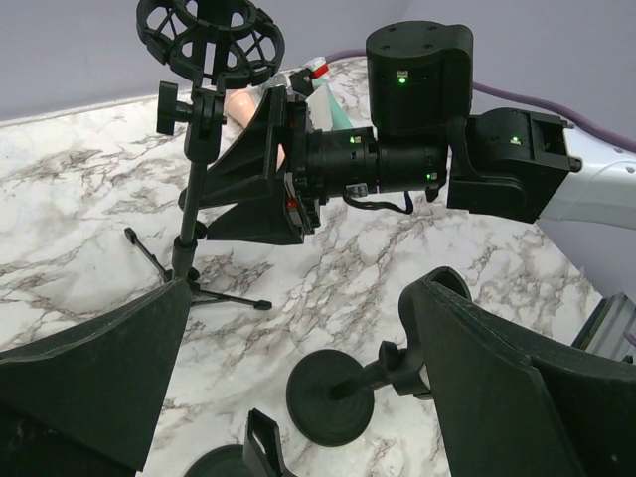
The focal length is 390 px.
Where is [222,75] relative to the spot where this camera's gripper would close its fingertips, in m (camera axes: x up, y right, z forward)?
(0.122, -0.054, 0.088)

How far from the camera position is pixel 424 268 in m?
0.628

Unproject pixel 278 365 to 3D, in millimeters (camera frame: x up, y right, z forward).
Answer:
(-146, -50, 465)

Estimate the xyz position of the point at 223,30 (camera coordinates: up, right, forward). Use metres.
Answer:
(0.132, -0.061, 0.240)

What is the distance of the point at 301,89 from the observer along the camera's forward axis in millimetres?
366

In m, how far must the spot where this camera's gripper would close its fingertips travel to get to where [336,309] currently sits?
0.390

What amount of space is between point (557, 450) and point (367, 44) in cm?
25.3

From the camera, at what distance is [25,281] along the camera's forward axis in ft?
1.349

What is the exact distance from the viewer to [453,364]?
0.108 meters

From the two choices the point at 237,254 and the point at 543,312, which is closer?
the point at 237,254

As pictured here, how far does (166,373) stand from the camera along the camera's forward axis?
0.414ft

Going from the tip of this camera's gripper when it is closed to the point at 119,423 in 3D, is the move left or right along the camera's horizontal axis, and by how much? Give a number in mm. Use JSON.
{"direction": "left", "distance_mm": 44}

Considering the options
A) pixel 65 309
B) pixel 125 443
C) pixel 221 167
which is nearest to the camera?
pixel 125 443

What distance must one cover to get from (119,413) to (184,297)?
0.170 feet

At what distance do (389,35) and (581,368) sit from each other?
25.1 centimetres

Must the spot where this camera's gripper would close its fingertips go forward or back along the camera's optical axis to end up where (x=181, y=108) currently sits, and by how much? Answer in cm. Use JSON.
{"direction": "forward", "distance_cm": 6.1}

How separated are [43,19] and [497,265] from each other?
743 millimetres

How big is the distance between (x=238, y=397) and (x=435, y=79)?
371 millimetres

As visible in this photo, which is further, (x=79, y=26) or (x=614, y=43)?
(x=614, y=43)

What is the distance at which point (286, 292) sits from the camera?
517mm

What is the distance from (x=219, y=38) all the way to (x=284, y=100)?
7.7cm

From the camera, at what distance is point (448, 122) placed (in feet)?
0.863

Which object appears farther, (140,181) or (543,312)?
(543,312)

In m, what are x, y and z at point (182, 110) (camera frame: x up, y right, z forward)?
(0.072, -0.075, 0.210)

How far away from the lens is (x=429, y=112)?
0.261 m

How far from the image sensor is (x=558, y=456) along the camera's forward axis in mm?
65

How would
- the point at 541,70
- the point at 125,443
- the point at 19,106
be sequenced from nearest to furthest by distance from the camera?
the point at 125,443, the point at 19,106, the point at 541,70
